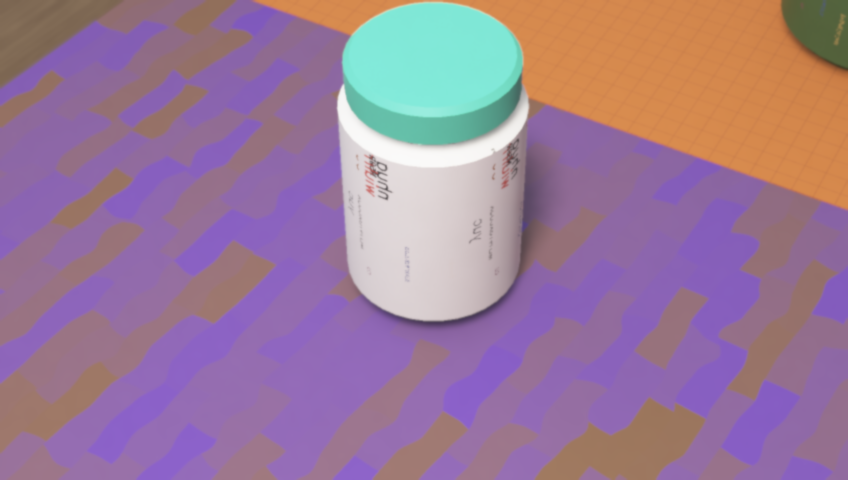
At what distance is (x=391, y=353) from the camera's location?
1.610ft

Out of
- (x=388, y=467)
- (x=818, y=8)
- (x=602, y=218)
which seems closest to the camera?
(x=388, y=467)

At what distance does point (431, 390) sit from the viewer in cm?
48.0

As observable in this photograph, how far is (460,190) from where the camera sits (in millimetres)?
451

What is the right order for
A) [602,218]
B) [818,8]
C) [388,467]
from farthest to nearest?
[818,8]
[602,218]
[388,467]

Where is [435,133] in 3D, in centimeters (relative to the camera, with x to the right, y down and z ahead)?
(0.3, -3.2, 43.6)

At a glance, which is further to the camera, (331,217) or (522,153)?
(331,217)

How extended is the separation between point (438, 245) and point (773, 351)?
12.1 cm

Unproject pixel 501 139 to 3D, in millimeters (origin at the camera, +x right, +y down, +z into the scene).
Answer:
(24, -31, 449)

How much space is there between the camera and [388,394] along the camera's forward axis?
0.48 meters

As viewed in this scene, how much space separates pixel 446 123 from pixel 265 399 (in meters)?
0.11

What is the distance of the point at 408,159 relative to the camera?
1.454 feet

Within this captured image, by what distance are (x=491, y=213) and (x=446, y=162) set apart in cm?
3.1

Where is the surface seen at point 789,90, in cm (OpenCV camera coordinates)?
(14.7, -6.0, 58.4)

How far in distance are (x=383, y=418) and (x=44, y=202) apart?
0.537 feet

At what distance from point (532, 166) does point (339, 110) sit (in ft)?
0.39

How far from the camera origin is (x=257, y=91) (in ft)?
1.93

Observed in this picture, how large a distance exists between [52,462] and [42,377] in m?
0.04

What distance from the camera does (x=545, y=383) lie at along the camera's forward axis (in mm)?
481

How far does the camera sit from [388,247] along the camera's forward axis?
47.3 cm

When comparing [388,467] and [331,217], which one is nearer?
[388,467]

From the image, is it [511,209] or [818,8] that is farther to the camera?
[818,8]

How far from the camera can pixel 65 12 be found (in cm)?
181.0
